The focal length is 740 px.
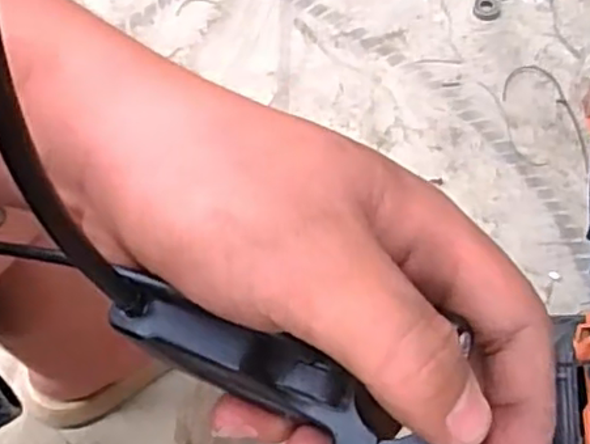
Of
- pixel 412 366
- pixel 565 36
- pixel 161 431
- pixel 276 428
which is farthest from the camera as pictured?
pixel 565 36

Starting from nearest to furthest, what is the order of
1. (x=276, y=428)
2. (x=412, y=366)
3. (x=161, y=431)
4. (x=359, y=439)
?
(x=412, y=366)
(x=359, y=439)
(x=276, y=428)
(x=161, y=431)

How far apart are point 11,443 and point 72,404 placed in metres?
0.07

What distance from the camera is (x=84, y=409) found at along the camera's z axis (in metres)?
0.74

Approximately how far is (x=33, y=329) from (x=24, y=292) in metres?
0.06

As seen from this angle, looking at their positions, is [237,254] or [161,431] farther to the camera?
[161,431]

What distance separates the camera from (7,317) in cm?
47.0

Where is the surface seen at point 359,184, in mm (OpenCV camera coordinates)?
(16, -9, 177)

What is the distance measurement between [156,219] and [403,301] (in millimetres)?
58

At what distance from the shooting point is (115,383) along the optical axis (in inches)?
28.89

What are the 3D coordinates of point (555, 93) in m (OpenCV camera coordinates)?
(0.319, -0.157, 0.874)

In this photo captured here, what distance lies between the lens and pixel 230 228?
0.526 ft

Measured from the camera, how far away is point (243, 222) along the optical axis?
159 millimetres

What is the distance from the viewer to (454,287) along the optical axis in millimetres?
191

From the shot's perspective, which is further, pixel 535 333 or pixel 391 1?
pixel 391 1

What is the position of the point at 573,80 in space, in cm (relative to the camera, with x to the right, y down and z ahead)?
(34.5, -17.5, 88.2)

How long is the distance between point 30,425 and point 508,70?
26.24 inches

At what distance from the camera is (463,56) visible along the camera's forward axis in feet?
3.02

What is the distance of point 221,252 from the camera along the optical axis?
6.36 inches

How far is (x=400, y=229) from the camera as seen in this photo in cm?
18.2

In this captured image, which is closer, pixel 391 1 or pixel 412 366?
pixel 412 366

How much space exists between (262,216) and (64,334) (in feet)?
1.32

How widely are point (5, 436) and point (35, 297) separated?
0.37 m
